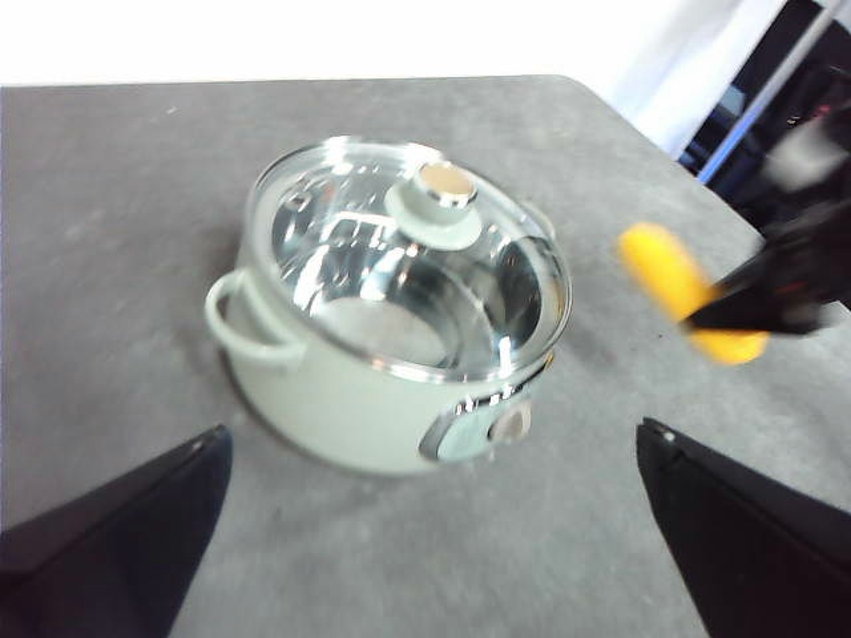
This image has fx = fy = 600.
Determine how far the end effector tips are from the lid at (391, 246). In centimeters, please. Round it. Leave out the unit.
40
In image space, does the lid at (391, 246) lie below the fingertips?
no
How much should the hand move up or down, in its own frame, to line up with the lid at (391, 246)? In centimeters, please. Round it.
5 down
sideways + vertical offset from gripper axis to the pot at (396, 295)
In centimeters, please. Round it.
4 to the left, then 10 down
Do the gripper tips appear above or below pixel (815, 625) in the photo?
above
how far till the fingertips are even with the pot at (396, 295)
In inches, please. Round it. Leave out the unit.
16
